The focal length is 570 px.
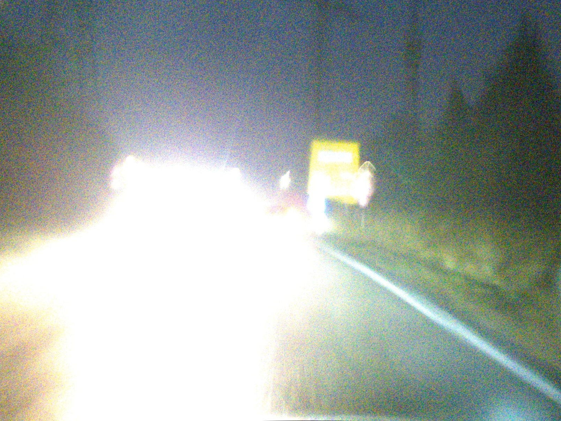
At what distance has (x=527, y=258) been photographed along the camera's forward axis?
12.9m

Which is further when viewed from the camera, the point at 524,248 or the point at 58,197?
the point at 58,197

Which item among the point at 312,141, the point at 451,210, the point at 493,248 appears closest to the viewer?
the point at 493,248

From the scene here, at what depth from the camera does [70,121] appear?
3445 centimetres

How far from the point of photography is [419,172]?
1217 inches

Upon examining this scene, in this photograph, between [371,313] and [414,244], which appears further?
[414,244]

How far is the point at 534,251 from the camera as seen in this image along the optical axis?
46.6 feet

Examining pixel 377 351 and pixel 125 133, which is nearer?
pixel 377 351

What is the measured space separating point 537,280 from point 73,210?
1079 inches

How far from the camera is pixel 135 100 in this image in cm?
3014

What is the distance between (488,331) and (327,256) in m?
33.8

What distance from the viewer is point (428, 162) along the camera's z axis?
29.1 meters

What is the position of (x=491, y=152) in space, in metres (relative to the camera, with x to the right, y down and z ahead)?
(7.94, -2.07, 20.96)

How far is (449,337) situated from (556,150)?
1128 cm

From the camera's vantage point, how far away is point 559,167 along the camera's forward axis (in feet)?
52.9

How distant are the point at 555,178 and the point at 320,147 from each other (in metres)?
25.4

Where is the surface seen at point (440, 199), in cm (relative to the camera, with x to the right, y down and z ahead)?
(788, -53, 2748)

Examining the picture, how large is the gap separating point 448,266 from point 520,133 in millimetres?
7319

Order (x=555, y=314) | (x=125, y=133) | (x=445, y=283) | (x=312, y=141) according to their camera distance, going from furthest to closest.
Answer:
(x=312, y=141), (x=125, y=133), (x=445, y=283), (x=555, y=314)

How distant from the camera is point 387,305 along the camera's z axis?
8.77m

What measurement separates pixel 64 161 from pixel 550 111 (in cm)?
2495

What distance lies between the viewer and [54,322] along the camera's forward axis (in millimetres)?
7502

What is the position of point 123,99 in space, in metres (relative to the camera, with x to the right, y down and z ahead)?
(-8.21, -5.53, 29.98)
